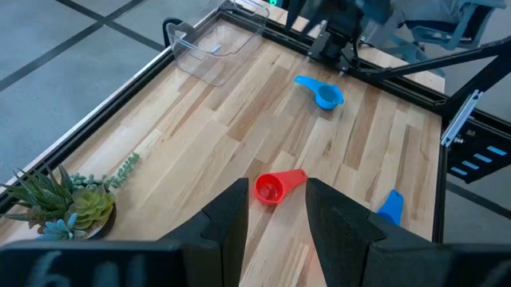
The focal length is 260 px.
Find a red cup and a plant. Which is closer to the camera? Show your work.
Red cup: at (275, 183), depth: about 52.2 cm
Plant: at (59, 231), depth: about 34.9 cm
Comparison: 34.9 < 52.2
Answer: plant
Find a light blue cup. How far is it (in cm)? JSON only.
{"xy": [329, 99], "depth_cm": 66.7}
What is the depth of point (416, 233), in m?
0.531
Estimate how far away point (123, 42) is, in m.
1.887
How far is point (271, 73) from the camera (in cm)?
71.7
